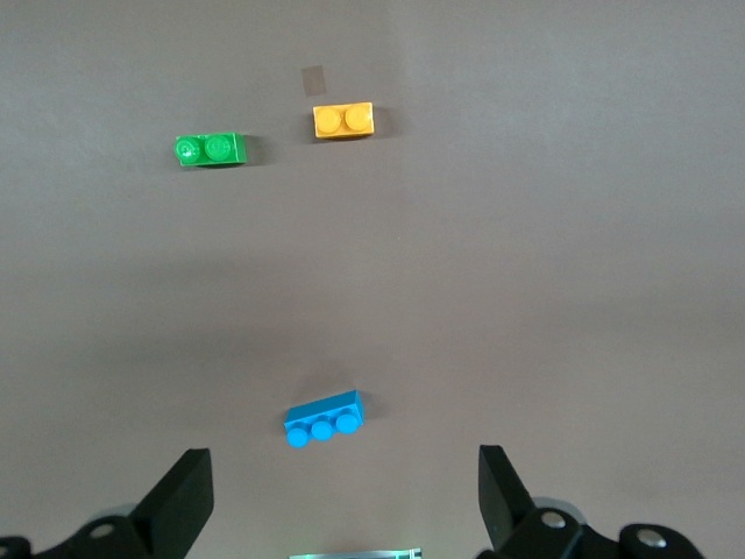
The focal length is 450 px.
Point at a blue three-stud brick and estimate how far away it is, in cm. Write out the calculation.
Pixel: (324, 418)
Edges: (285, 430), (363, 408)
Span in pixels = √((363 − 285)² + (430 − 408)²) = 81 px
Actual span ≈ 10.1 cm
Distance from the camera = focal length × actual span ÷ span in pixels = 450 × 10.1 ÷ 81 = 56.1 cm
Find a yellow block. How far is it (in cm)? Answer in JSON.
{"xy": [342, 121], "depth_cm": 47.6}
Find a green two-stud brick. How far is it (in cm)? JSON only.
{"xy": [211, 149], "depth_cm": 47.2}
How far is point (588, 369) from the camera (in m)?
0.59
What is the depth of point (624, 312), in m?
0.57
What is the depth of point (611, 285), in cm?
56.4
